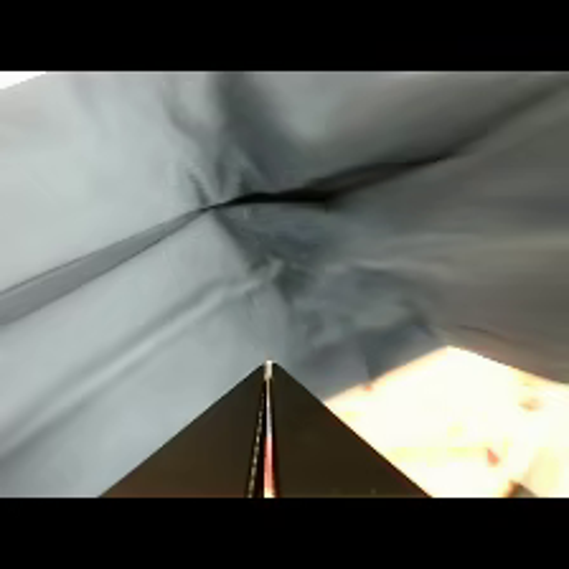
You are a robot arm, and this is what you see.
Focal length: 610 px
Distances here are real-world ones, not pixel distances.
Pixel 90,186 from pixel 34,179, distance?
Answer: 2.4 centimeters.
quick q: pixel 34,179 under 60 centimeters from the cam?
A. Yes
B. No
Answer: A
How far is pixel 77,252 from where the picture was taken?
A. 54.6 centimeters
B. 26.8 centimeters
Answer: B
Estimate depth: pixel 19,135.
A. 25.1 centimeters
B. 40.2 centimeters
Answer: A
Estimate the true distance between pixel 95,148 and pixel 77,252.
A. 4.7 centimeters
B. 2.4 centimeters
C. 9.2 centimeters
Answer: A
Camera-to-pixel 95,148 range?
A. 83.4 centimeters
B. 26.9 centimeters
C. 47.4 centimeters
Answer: B
